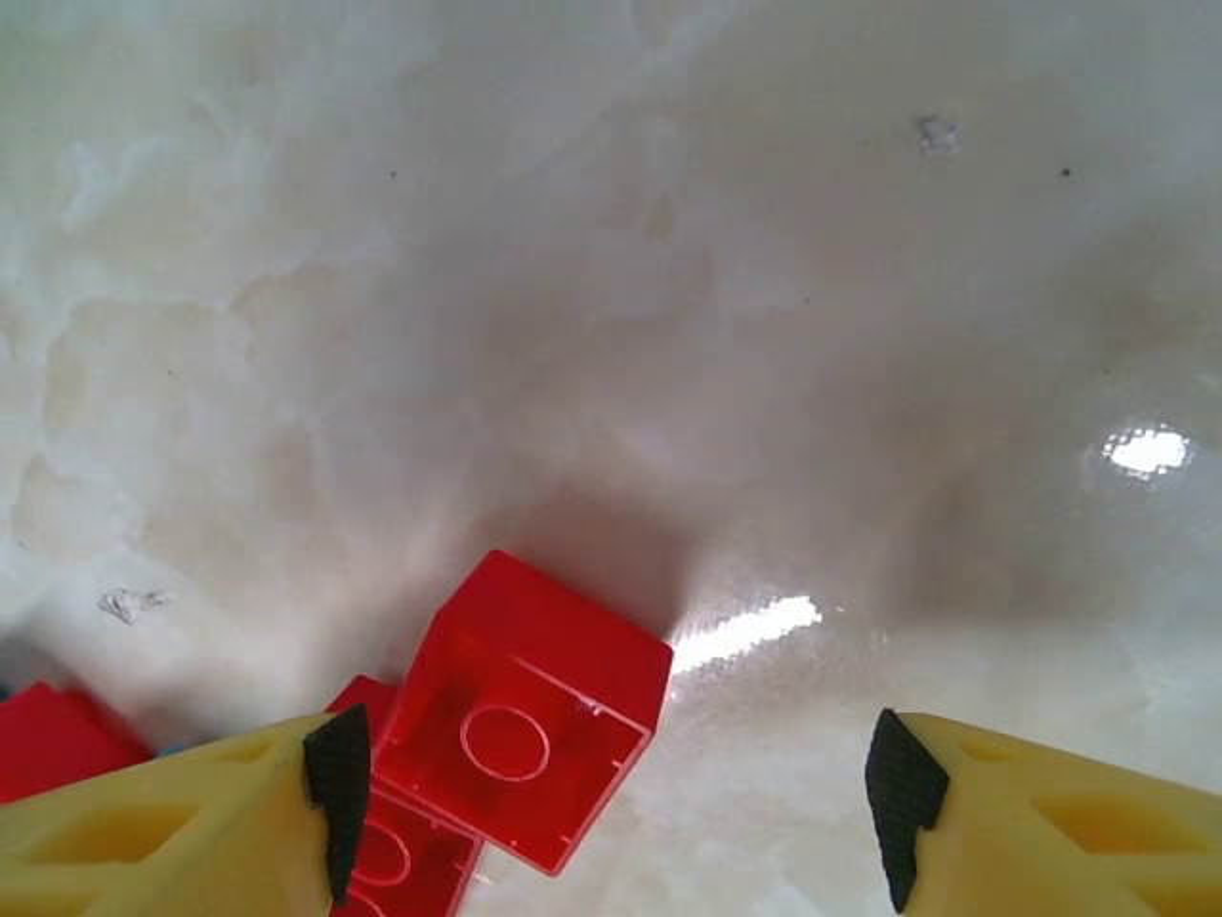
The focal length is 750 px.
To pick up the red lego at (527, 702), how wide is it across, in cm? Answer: approximately 3.1 centimetres
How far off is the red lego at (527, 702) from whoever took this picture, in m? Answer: approximately 0.101 metres
